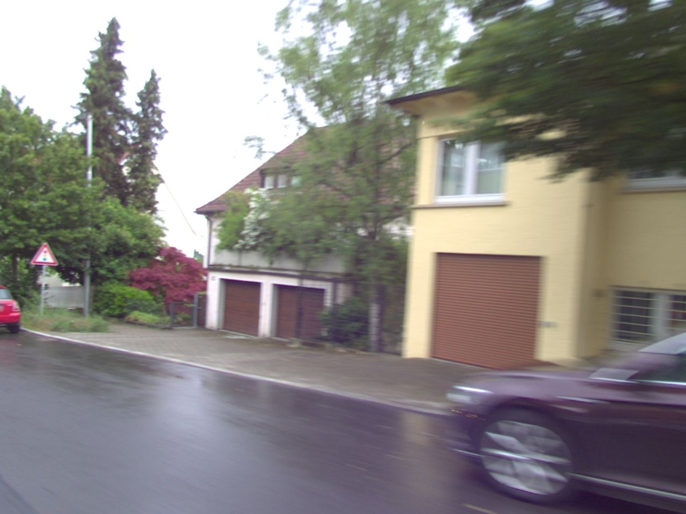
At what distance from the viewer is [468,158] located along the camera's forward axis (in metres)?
11.9

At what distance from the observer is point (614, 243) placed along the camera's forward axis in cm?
1046

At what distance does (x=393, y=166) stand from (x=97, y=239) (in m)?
14.2

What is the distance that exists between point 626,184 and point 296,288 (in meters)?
10.2

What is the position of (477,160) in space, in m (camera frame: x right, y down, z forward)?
(2.83, -1.98, 11.58)

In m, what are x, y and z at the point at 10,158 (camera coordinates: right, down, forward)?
(-11.67, -3.35, 18.26)

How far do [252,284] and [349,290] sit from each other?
4.55 meters

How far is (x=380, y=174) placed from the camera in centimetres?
1319

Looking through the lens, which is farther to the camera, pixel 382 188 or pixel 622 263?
pixel 382 188

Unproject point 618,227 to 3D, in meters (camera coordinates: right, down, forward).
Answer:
(5.19, -0.53, 10.43)

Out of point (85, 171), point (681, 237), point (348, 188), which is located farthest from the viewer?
point (85, 171)

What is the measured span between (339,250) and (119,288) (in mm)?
11207

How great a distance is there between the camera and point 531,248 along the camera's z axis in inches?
412

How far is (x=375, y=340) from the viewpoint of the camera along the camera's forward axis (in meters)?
14.0

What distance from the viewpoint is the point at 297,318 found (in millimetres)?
17492

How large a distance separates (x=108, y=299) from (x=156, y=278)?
208 centimetres

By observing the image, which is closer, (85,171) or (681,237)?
(681,237)

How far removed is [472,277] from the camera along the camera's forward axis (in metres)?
11.4

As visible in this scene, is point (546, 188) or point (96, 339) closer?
point (546, 188)

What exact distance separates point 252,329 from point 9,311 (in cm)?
762

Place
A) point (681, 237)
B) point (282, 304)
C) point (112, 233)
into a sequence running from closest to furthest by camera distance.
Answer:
point (681, 237), point (282, 304), point (112, 233)

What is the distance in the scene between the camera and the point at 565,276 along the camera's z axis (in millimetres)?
10058

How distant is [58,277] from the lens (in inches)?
1007
